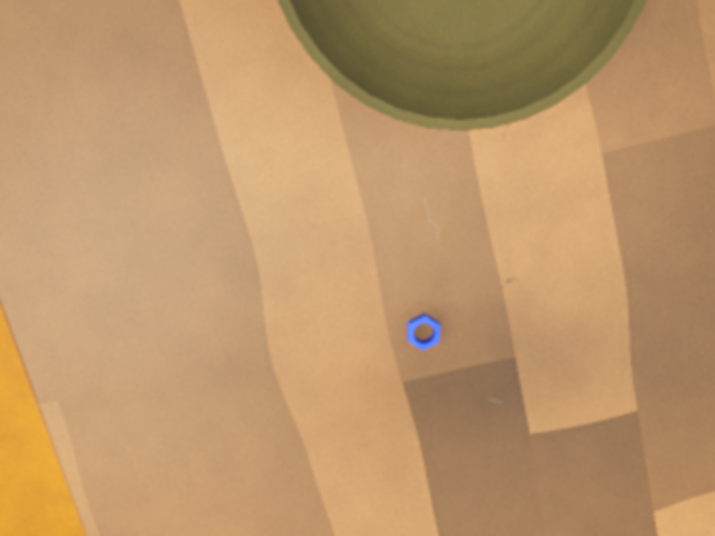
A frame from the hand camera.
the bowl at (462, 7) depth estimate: 0.229 meters
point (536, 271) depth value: 0.246 meters
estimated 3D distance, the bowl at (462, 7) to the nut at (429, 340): 0.100 meters
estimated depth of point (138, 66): 0.236 meters
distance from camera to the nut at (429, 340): 0.247 meters
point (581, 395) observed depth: 0.253 meters
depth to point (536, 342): 0.250 meters
